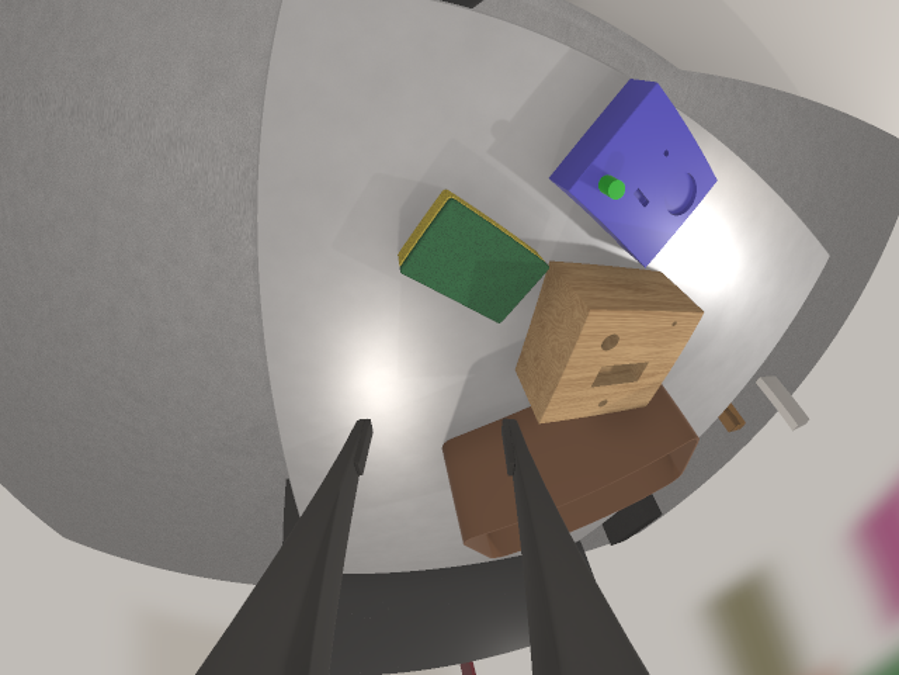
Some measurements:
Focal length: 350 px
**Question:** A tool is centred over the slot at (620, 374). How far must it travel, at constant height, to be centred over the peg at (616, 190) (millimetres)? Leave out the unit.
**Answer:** 155

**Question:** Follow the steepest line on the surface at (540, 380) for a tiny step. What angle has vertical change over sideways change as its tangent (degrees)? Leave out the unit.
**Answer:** 90

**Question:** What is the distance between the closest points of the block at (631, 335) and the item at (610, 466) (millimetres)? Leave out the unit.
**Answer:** 8

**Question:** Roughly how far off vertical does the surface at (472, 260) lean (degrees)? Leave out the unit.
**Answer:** 90

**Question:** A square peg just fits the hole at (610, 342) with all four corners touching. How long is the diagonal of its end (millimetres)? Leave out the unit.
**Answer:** 16

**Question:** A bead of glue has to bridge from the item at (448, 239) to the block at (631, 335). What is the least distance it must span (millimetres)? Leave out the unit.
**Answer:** 15

